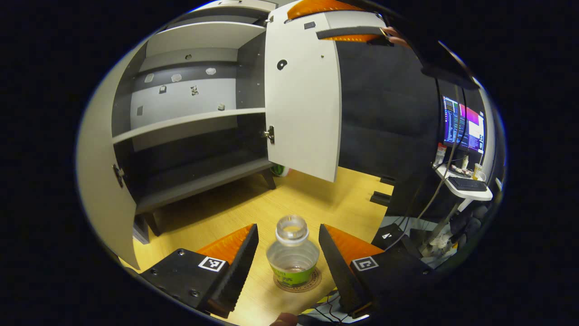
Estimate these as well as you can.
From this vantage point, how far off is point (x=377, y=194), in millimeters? 472 mm
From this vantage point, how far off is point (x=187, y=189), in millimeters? 330 mm
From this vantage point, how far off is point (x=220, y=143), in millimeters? 602 mm
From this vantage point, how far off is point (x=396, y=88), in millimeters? 724 mm
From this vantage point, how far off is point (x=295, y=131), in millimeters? 369 mm
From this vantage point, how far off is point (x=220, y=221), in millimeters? 410 mm
